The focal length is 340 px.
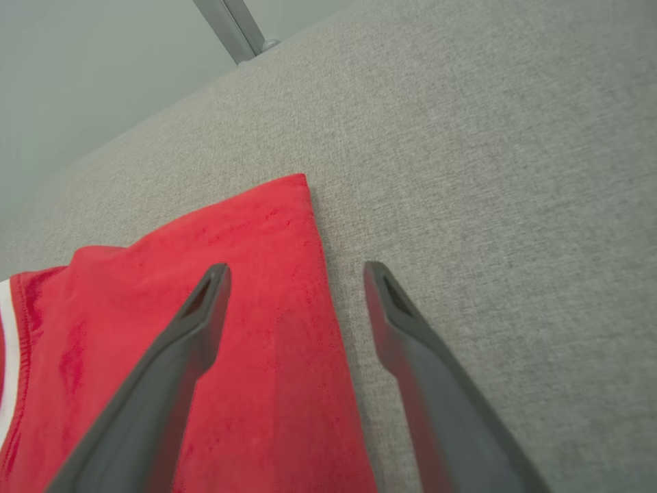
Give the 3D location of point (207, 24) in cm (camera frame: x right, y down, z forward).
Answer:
(-20.3, -37.6, 54.4)

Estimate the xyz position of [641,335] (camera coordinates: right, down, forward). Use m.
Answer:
(0.094, 0.027, 0.110)

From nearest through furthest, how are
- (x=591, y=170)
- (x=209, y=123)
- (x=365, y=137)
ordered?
(x=591, y=170)
(x=365, y=137)
(x=209, y=123)

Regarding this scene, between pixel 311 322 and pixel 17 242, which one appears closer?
pixel 311 322

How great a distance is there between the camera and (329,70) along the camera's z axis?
239 mm

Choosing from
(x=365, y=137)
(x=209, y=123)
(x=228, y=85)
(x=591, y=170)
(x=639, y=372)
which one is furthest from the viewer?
(x=228, y=85)

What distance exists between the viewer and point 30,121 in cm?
62.0

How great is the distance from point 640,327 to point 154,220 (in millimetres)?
249

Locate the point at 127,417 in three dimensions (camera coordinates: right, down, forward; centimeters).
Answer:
(-3.6, 3.1, 5.6)

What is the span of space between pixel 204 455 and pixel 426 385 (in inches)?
3.95

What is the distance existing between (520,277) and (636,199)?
0.05m

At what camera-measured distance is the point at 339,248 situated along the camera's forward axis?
0.525 feet

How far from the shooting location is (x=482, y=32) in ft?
0.65

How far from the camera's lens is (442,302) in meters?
0.13

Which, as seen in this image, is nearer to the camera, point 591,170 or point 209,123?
point 591,170

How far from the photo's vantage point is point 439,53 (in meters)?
0.20

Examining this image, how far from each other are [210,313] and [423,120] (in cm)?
14.9

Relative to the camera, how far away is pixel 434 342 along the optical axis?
7.8 centimetres

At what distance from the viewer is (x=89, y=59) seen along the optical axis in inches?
21.61

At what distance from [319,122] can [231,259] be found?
10.5 cm

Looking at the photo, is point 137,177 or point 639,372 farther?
point 137,177

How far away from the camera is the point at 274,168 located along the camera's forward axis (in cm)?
20.4
